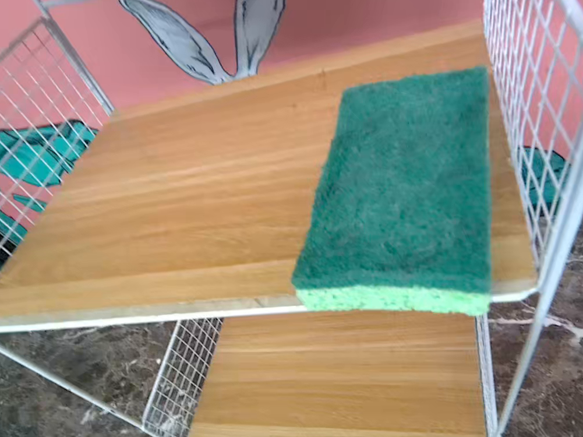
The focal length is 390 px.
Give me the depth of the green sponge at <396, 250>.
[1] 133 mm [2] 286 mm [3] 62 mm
[1]
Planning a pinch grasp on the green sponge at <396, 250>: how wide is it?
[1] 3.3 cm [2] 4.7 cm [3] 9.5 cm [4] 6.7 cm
[4]
